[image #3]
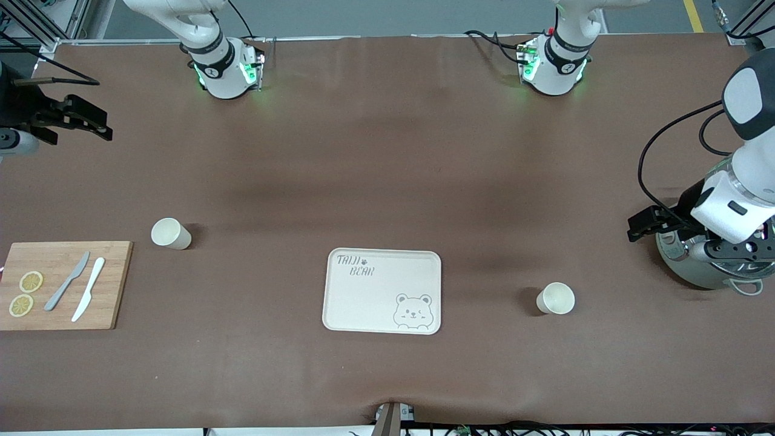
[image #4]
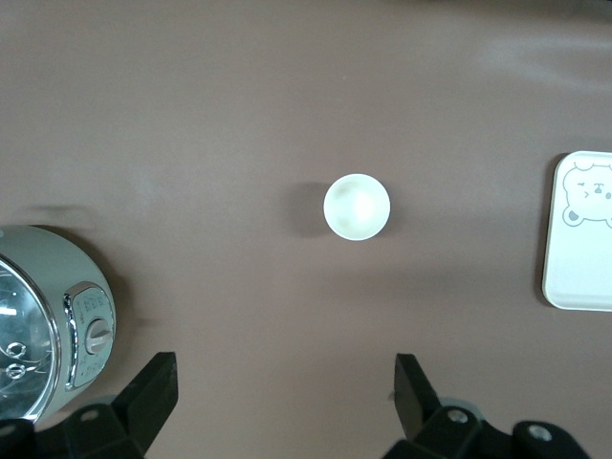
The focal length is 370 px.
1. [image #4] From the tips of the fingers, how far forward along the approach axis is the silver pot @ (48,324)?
Roughly 21.2 cm
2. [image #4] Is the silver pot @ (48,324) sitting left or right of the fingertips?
Left
